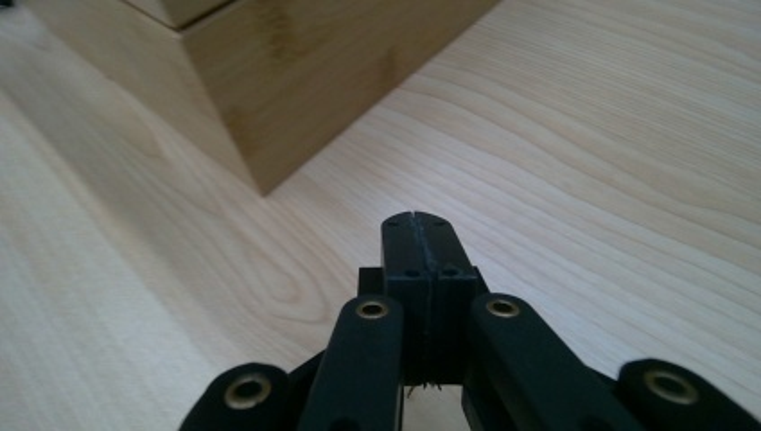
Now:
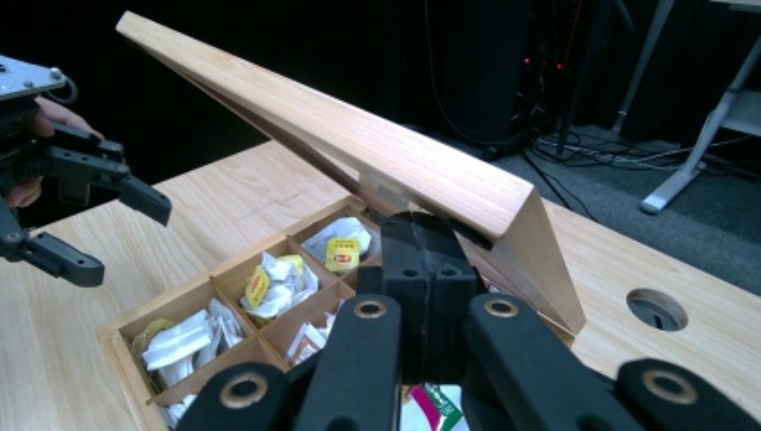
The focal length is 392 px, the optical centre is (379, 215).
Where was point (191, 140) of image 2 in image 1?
out of view
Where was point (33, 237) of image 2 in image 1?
out of view
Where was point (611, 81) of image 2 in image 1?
out of view
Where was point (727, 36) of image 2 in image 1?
out of view
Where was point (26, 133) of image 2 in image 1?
out of view
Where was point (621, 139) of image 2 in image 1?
out of view
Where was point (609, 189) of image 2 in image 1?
out of view
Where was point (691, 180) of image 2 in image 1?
out of view
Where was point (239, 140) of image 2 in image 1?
out of view
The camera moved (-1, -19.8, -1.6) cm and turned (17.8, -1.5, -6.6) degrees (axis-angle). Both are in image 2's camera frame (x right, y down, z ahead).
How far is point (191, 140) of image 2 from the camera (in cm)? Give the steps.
Match in image 1: out of view, so can't triangulate
Depth ≈ 104.6 cm
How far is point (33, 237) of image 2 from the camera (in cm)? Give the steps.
Match in image 1: out of view, so can't triangulate
Depth ≈ 22.8 cm
